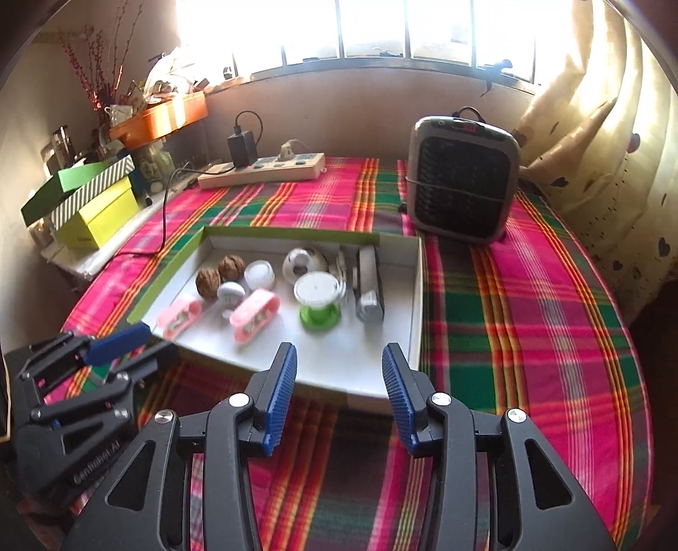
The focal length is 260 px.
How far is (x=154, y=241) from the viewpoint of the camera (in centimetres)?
33.0

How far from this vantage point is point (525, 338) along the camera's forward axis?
177 mm

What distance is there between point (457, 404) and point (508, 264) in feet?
0.761

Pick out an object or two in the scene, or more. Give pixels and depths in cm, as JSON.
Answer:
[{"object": "black adapter", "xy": [243, 146], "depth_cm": 40.6}, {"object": "pink-and-green plaid cloth", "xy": [530, 318], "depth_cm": 19.0}]

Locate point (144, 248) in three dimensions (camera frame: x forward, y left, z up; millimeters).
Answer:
(322, 298, 57)

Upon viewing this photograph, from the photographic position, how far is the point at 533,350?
168 mm

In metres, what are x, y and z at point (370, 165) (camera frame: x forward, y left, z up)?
(0.448, -0.063, 0.223)

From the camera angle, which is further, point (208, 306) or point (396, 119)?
point (396, 119)

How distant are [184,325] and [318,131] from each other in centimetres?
50.4

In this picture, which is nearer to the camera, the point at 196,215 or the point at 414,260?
the point at 414,260

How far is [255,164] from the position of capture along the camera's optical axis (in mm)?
442

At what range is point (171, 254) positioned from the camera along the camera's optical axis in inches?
11.86

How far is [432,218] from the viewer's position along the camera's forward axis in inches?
10.21

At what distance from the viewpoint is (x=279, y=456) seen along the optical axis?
0.451ft

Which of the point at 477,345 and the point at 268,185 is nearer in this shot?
the point at 477,345

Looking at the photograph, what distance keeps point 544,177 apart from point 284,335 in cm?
52.0

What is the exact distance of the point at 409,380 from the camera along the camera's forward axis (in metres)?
0.088

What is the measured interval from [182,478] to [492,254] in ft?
1.022
